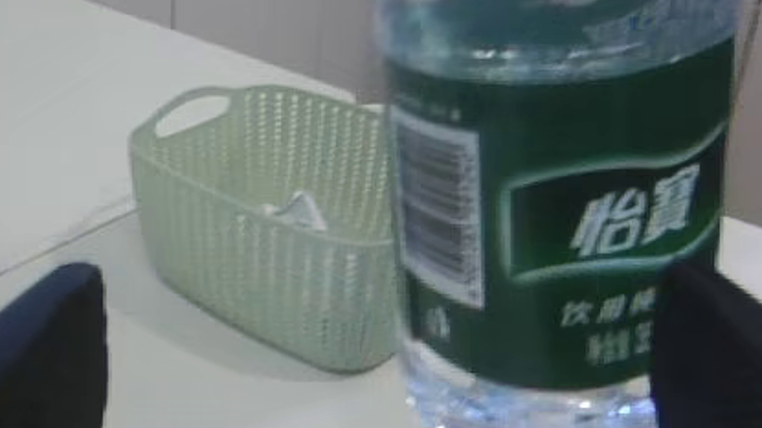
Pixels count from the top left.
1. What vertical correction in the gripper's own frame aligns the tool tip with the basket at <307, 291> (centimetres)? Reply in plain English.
In the gripper frame, the vertical correction needed to align with the basket at <307, 291> is 20.1 centimetres down.
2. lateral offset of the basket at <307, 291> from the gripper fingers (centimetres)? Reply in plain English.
For the fingers to line up with the basket at <307, 291>, the hand should shift 3.4 centimetres to the left.
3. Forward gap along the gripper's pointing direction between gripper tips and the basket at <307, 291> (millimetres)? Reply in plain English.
The gripper's remaining advance to be level with the basket at <307, 291> is 308 millimetres.
